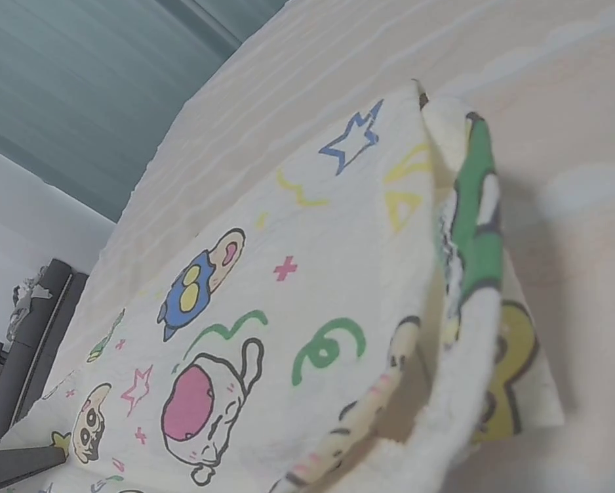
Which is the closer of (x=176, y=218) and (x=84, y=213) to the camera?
(x=176, y=218)

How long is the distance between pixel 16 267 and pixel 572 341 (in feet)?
9.115

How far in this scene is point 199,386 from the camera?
105 millimetres

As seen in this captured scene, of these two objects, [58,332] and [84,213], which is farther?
[84,213]

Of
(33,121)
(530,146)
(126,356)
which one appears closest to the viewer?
(530,146)

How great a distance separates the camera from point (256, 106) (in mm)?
398

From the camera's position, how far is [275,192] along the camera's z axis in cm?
12.1

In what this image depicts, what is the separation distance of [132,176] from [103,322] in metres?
1.860

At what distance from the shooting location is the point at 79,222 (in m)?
2.092

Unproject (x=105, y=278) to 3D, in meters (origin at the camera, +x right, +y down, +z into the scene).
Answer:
(-0.358, 0.048, 0.550)

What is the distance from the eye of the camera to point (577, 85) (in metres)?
0.102

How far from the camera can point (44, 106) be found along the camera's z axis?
5.165 feet

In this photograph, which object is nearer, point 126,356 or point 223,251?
point 223,251

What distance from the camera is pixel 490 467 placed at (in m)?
0.063

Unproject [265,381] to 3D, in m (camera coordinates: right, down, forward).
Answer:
(-0.012, 0.037, 0.088)

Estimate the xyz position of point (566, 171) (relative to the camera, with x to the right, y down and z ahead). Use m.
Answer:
(0.079, -0.025, 0.089)

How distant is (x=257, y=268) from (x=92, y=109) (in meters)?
2.047

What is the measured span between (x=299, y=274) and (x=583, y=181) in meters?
0.088

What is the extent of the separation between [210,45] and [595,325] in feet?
5.528

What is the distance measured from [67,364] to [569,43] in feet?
2.251

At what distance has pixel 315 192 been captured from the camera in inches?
4.16

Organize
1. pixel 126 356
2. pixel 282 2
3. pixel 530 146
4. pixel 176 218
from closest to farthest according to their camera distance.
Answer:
pixel 530 146, pixel 126 356, pixel 176 218, pixel 282 2

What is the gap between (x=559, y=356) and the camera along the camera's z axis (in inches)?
2.59
